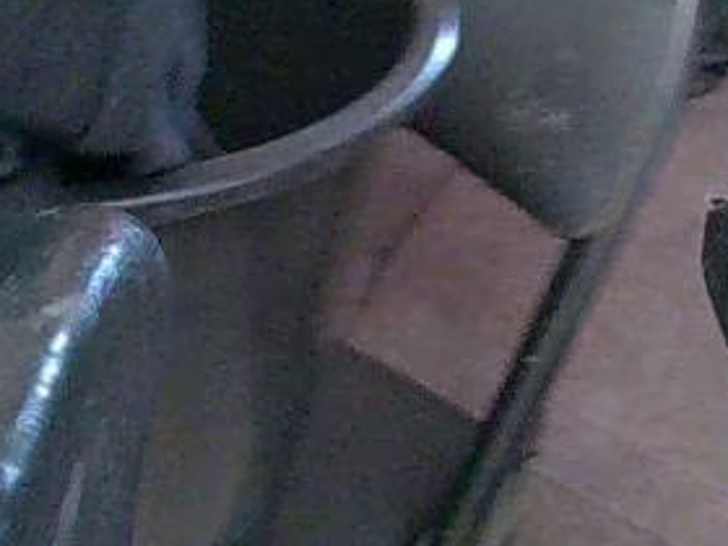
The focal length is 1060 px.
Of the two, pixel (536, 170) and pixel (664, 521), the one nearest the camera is pixel (536, 170).
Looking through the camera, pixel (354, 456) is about 53.1cm away.
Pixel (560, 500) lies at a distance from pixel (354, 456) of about 17.8cm.
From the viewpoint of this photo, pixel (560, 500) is 65.0cm away.
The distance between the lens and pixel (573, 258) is 42.9cm.
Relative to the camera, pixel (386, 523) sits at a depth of 50.7cm.
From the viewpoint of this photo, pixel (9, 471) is 6.3cm away.
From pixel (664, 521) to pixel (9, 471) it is 60.1cm.
